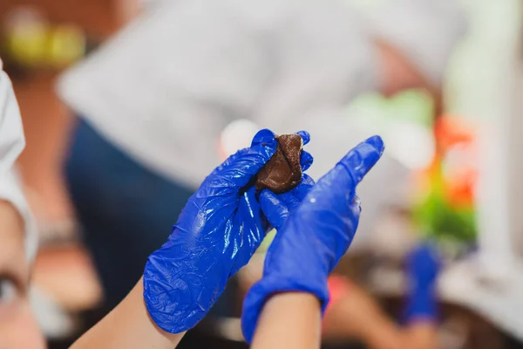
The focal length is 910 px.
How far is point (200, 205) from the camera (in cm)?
76.3
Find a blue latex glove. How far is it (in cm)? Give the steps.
Pixel: (312, 234)
Edge pixels: (244, 335), (376, 136)
Size in the image = √((376 − 244)² + (335 − 136)²) = 239 px
True size ≈ 18.8 cm
Distance from the camera = focal length × true size ÷ size in the image = 910 × 18.8 ÷ 239 = 71.6 cm
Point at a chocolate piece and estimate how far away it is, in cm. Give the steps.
Pixel: (282, 166)
Edge pixels: (271, 190), (297, 134)
Size in the image = √((297 − 271)² + (190 − 134)²) = 62 px
True size ≈ 5.1 cm
Distance from the camera = focal length × true size ÷ size in the image = 910 × 5.1 ÷ 62 = 74.9 cm
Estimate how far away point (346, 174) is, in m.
0.725
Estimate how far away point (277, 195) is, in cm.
77.5
